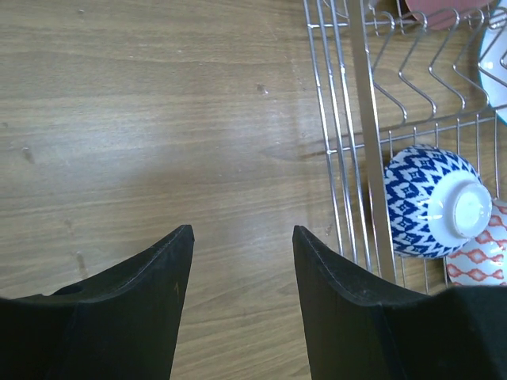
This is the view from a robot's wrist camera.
[INFO] end effector to the rack at (383, 205) axial: 0.042 meters
[INFO] the rack at (383, 205) horizontal side vs hand: right
